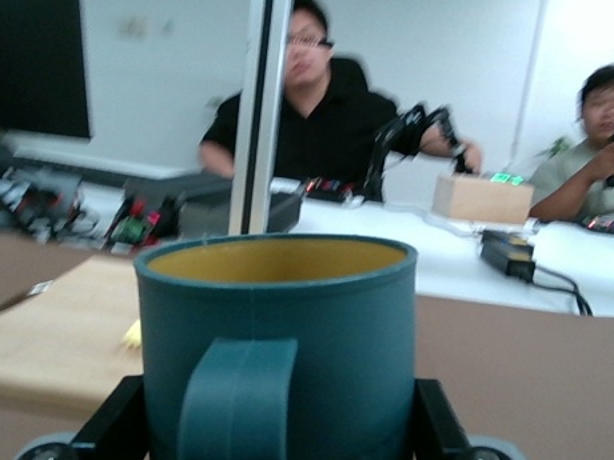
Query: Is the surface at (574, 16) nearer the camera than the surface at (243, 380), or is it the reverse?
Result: surface at (243, 380)
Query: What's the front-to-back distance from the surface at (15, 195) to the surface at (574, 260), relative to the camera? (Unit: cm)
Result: 22.7
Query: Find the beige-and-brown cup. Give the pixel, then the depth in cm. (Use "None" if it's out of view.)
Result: None
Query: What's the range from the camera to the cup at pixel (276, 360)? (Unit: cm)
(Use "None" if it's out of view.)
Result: 10.3
